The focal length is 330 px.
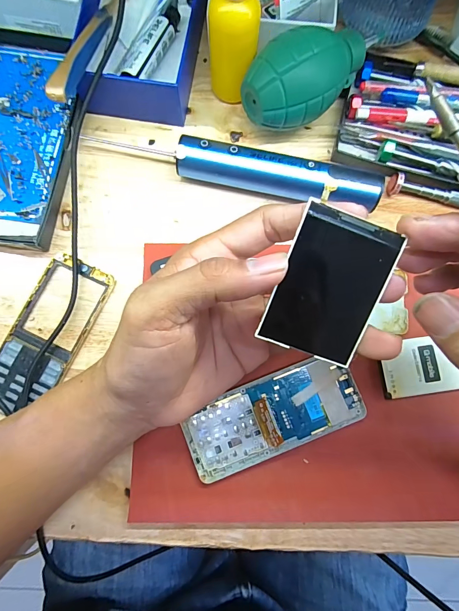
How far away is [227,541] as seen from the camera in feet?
0.74

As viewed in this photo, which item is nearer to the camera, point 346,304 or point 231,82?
point 346,304

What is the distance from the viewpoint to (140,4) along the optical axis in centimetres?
28.2

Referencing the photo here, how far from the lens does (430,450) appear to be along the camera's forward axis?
9.02 inches

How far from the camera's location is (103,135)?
0.897 feet

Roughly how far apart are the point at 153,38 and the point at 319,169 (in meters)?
0.17

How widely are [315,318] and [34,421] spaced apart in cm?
14.9

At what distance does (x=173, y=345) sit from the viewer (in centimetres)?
14.2

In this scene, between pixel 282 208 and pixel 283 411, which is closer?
pixel 282 208

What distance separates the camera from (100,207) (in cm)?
26.3

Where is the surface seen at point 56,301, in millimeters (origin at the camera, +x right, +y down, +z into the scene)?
(-131, -3, 250)

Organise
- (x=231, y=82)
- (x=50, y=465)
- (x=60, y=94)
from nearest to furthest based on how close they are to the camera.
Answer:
(x=50, y=465) < (x=60, y=94) < (x=231, y=82)

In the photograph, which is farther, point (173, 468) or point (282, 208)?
point (173, 468)

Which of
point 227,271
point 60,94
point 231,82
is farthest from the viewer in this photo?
point 231,82

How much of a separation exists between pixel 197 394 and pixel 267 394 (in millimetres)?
68

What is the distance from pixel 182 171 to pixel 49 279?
129 mm

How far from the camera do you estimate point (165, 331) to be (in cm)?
13.9

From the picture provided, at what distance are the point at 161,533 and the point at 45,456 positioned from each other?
0.366 feet

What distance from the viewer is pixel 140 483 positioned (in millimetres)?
225

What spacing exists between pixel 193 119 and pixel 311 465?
28.4 centimetres

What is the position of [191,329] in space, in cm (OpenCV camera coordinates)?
(-1.7, 1.1, 14.9)

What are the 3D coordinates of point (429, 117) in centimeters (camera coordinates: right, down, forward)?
(15.6, -14.7, 25.9)

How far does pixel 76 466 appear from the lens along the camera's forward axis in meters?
0.17
